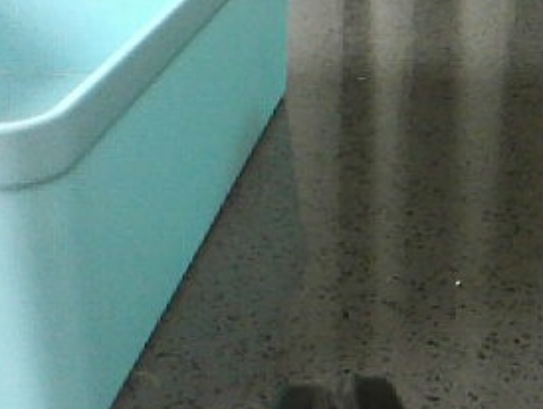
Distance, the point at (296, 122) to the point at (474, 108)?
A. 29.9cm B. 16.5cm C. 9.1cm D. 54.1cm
C.
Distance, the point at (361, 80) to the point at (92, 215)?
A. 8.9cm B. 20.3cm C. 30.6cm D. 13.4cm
C.
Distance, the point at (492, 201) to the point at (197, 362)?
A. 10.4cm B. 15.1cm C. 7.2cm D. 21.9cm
B.
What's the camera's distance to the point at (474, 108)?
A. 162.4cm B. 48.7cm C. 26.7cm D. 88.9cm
B.
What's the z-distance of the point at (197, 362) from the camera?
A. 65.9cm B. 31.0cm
B.
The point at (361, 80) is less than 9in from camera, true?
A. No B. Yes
A.
